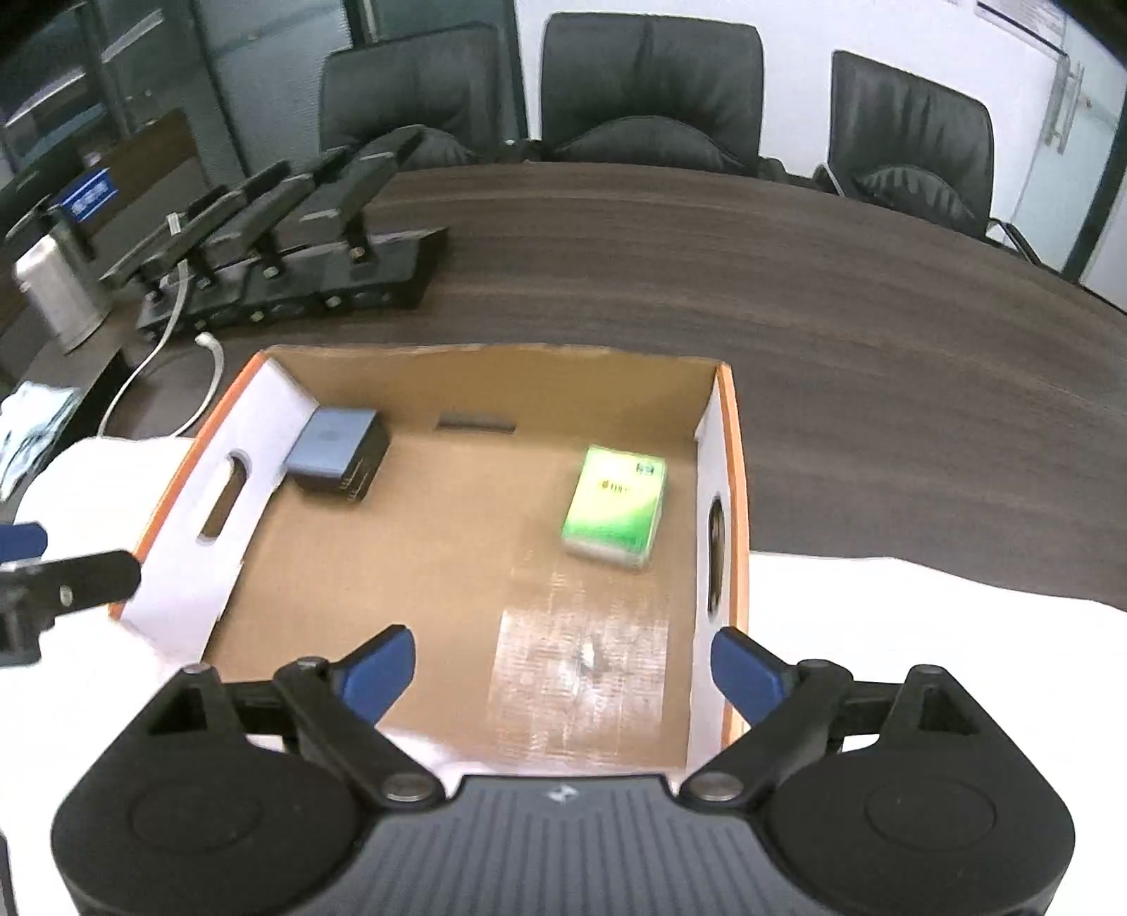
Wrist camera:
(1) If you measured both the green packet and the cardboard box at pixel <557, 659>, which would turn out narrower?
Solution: The green packet
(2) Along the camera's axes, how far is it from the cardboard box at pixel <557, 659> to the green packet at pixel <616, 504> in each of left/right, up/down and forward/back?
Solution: Right by 3.3 centimeters, up by 8.2 centimeters, forward by 2.7 centimeters
